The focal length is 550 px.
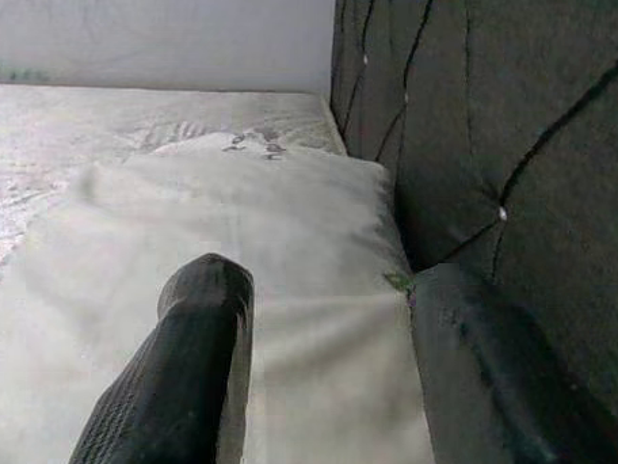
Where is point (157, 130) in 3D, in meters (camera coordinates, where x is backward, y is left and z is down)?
(-1.041, 0.286, -0.189)

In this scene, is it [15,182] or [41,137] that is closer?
[15,182]

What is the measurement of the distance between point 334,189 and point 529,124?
0.565 ft

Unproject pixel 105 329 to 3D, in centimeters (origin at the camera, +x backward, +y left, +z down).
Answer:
(-27.8, 10.5, 5.0)

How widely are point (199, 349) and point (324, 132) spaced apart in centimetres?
102.9

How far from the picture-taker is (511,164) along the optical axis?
1.177ft

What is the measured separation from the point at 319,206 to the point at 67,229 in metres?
0.180

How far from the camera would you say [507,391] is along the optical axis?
64 millimetres

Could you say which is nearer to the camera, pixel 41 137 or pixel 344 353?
pixel 344 353

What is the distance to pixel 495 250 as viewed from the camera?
378 millimetres

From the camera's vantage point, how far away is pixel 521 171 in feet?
1.139

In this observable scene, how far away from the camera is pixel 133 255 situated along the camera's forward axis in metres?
0.336

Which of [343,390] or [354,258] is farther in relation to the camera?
[354,258]

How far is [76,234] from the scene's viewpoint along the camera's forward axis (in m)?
0.352

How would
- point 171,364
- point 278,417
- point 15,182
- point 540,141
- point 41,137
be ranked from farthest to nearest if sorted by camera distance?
point 41,137, point 15,182, point 540,141, point 278,417, point 171,364

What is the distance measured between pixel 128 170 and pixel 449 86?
0.282 metres

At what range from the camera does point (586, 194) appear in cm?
27.7

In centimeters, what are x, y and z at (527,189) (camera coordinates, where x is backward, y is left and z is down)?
(-33.7, -13.1, -2.5)

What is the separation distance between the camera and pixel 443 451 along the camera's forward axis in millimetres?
82

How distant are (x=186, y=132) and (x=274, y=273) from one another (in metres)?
0.778

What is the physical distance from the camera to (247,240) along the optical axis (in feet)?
1.172

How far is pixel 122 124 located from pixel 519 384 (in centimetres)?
110.5

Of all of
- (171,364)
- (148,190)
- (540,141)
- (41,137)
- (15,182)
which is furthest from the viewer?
(41,137)
